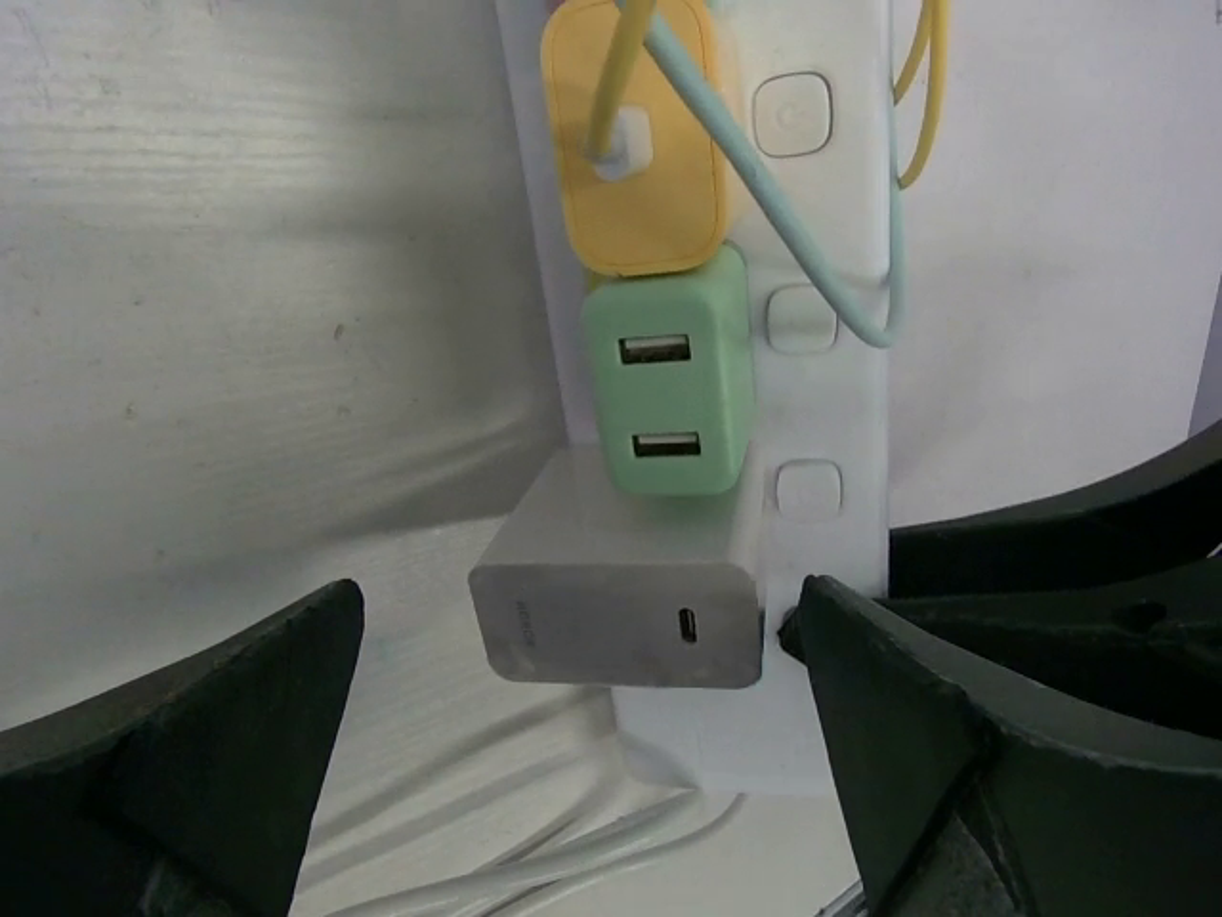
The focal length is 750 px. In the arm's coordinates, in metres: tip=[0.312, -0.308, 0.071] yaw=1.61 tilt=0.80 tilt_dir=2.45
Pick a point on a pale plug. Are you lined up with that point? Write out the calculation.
Pale plug: at (621, 604)
Where the gripper would land if it went straight down: (582, 587)
Gap right in the picture: about -0.002 m
Gap up in the picture: about 0.003 m
Picture right, in the arm's axes = (cos(yaw), sin(yaw)) = (cos(1.61), sin(1.61)) = (-0.039, 0.999)
Picture up, in the arm's axes = (-sin(yaw), cos(yaw)) = (-0.999, -0.039)
Move = gap right * picture right + gap up * picture up = -0.002 * (-0.039, 0.999) + 0.003 * (-0.999, -0.039) = (-0.003, -0.002) m
New position = tip + move = (0.312, -0.308) + (-0.003, -0.002) = (0.309, -0.310) m
Distance to move = sqrt((-0.003)^2 + (-0.002)^2) = 0.004 m
Lined up (within 0.02 m)? 0.004 < 0.02, so yes
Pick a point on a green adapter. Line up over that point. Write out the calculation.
Green adapter: at (671, 390)
Where the gripper would land if it went straight down: (582, 587)
Gap right in the picture: about 0.008 m
Gap up in the picture: about 0.042 m
Picture right, in the arm's axes = (cos(yaw), sin(yaw)) = (cos(1.61), sin(1.61)) = (-0.039, 0.999)
Picture up, in the arm's axes = (-sin(yaw), cos(yaw)) = (-0.999, -0.039)
Move = gap right * picture right + gap up * picture up = 0.008 * (-0.039, 0.999) + 0.042 * (-0.999, -0.039) = (-0.042, 0.006) m
New position = tip + move = (0.312, -0.308) + (-0.042, 0.006) = (0.270, -0.302) m
Distance to move = sqrt((-0.042)^2 + 0.006^2) = 0.042 m
Already lined up (within 0.02 m)? 0.042 >= 0.02, so no
